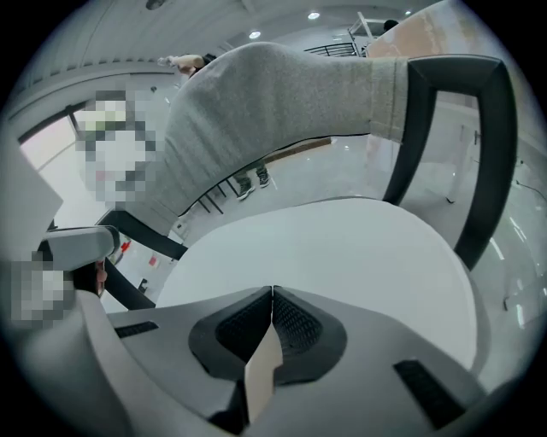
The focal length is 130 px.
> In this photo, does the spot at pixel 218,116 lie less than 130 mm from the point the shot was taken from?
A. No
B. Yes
A
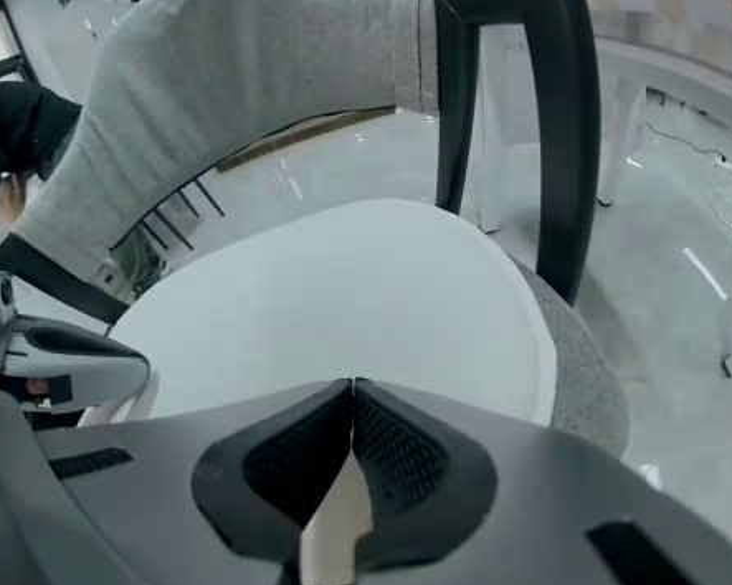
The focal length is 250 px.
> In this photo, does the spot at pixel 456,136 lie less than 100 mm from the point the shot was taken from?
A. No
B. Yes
A
